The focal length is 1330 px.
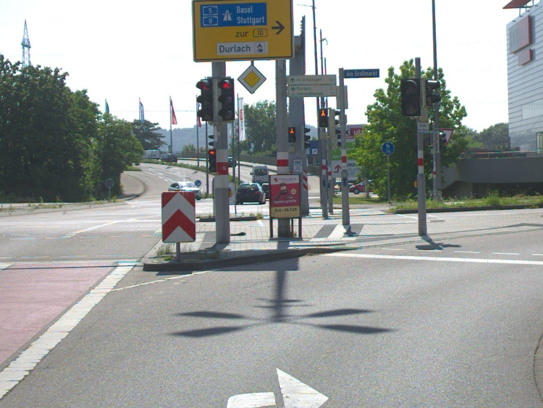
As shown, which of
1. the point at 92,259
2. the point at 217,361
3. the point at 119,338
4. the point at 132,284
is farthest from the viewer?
the point at 92,259

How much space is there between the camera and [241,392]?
9.54 meters

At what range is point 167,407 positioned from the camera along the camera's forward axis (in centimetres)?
884

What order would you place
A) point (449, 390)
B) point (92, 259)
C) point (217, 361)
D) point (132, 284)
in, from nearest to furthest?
point (449, 390) < point (217, 361) < point (132, 284) < point (92, 259)

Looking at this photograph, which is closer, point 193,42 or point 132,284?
point 132,284

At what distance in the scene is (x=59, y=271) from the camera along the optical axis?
20328 millimetres

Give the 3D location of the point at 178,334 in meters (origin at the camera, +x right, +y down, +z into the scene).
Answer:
(-0.90, 1.25, 12.85)

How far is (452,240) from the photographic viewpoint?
25418 mm

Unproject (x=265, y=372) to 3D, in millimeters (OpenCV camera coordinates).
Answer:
(-44, 1301, 10333)

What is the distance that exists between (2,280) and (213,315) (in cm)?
578

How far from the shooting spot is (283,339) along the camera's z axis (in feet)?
39.9

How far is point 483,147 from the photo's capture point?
71.9 m

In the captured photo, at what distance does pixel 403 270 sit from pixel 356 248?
444cm

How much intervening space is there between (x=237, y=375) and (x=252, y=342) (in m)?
1.82

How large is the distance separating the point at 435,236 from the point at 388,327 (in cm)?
1330

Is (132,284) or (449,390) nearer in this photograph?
(449,390)

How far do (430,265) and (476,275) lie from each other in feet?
5.56

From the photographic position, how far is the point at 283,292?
54.5 feet

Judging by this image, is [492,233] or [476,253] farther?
[492,233]

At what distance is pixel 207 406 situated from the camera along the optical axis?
29.5ft

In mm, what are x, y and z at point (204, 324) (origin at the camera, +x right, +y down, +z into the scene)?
(-674, 1211, 13500)

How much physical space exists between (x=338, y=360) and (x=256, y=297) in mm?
5281

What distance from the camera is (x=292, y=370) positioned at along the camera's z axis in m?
10.5
